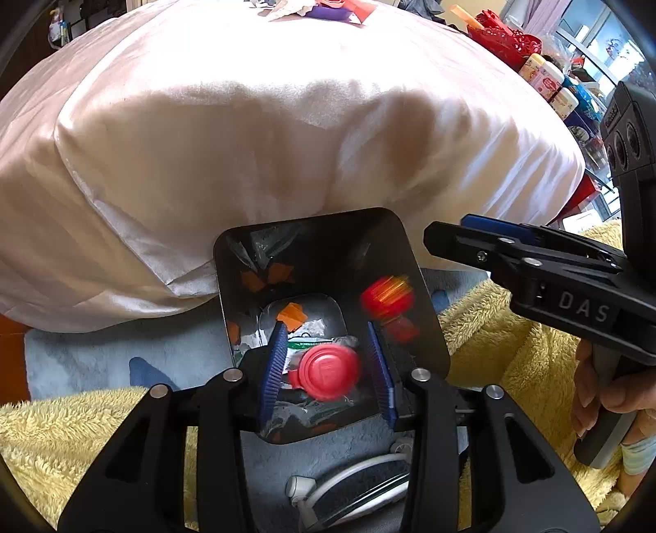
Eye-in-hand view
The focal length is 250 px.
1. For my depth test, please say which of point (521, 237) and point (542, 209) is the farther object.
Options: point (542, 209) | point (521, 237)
point (542, 209)
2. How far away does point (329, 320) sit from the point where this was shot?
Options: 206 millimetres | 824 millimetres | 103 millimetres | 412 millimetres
412 millimetres
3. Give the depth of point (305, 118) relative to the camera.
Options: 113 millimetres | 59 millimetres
113 millimetres
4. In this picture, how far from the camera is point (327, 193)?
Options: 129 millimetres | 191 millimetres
191 millimetres
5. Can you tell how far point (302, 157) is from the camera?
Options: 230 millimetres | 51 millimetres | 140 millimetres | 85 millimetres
140 millimetres
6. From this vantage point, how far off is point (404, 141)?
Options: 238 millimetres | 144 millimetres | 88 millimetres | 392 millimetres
144 millimetres
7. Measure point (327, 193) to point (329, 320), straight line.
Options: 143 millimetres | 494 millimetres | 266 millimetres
266 millimetres
